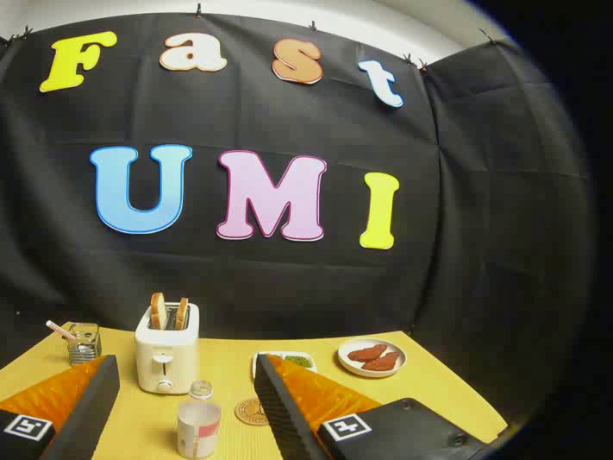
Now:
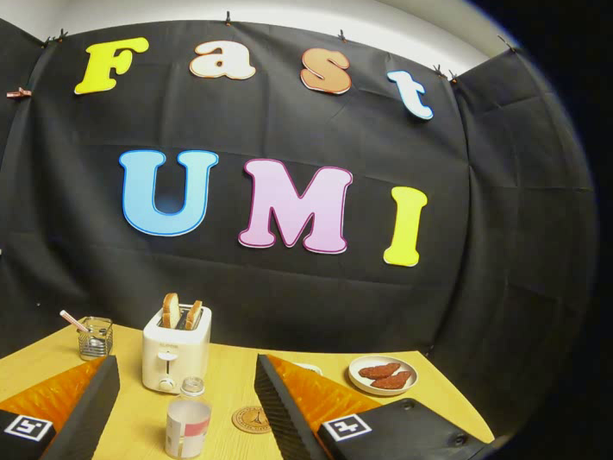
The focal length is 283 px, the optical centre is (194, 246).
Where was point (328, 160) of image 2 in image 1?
[301, 150]
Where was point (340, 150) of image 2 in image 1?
[313, 139]
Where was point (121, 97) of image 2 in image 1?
[90, 93]
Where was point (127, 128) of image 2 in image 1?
[96, 124]
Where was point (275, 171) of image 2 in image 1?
[250, 162]
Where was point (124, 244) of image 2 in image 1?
[101, 245]
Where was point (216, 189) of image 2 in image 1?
[192, 183]
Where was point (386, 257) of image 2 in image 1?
[362, 241]
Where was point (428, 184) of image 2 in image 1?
[399, 169]
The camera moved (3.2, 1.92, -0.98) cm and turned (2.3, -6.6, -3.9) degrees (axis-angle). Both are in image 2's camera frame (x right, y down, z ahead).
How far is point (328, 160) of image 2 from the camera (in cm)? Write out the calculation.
Match in image 1: (301, 150)
Lens distortion: too large to triangulate
Depth ≈ 80.2 cm
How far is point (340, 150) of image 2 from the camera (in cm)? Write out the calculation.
Match in image 1: (313, 139)
Lens distortion: too large to triangulate
Depth ≈ 79.6 cm
